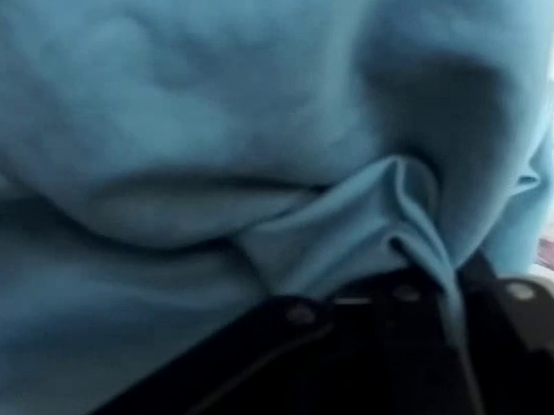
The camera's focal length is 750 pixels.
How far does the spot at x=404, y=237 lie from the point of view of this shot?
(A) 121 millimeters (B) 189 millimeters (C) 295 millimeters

(A)

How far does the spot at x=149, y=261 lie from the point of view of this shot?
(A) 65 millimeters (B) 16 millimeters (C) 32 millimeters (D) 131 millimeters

(D)

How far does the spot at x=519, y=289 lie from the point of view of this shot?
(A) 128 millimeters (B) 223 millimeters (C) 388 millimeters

(A)

